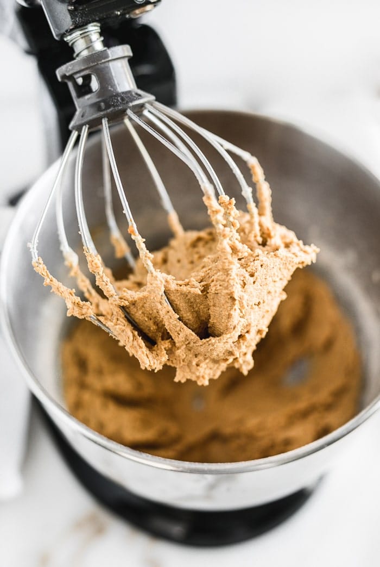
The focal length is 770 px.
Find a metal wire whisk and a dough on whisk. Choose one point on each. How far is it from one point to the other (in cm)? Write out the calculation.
Metal wire whisk: at (132, 109), depth ≈ 34.8 cm
Dough on whisk: at (197, 291), depth ≈ 34.7 cm
Difference in the image plane ≈ 8.7 cm
Depth difference = 34.8 − 34.7 = 0.1 cm
Straight-line distance = √(difference in the image plane² + depth difference²) = √(8.7² + 0.1²) = 8.7 cm
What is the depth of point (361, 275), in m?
0.444
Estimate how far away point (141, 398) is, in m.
0.435
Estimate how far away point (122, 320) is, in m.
0.354
